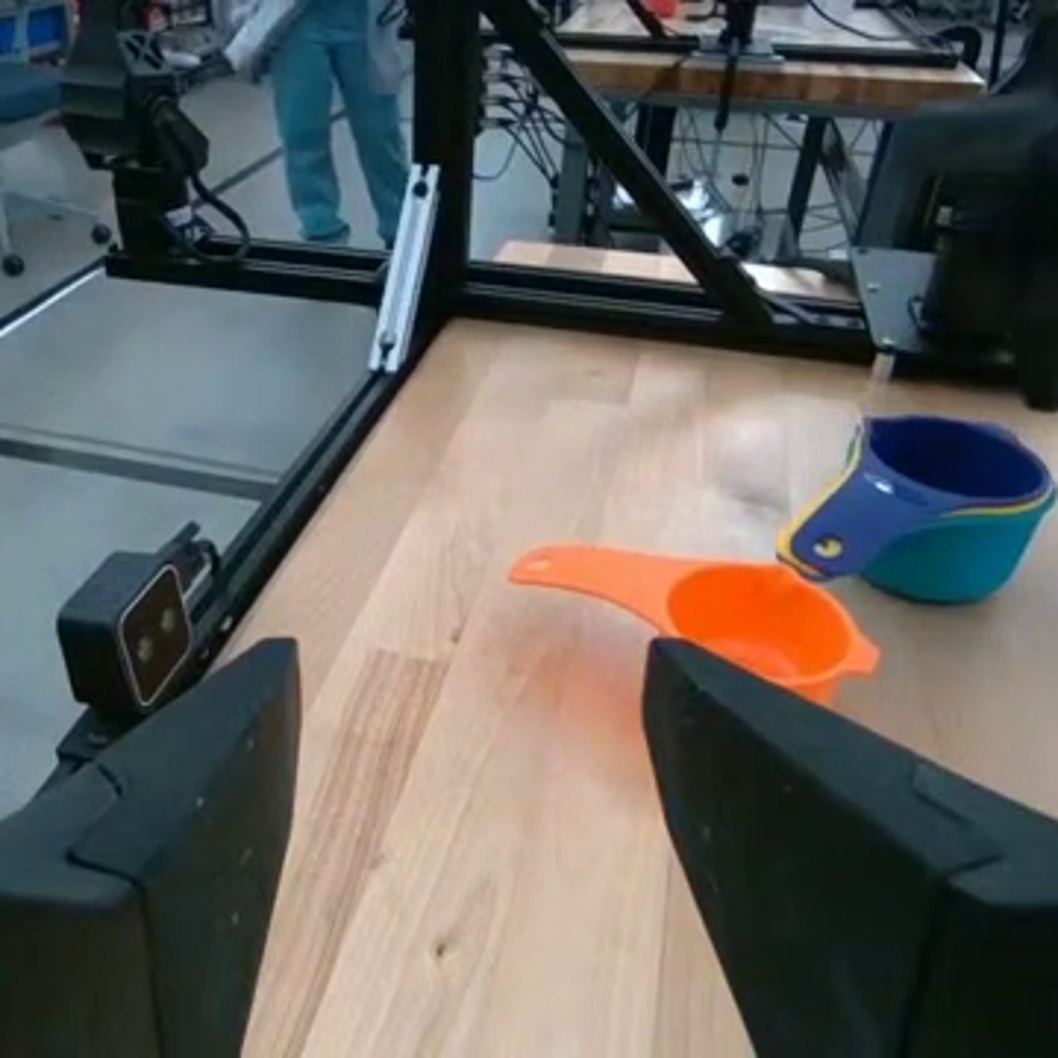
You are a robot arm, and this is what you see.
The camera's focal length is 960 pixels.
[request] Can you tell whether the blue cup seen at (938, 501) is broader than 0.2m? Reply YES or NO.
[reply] NO
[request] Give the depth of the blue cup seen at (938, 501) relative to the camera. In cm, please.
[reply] 39.9cm
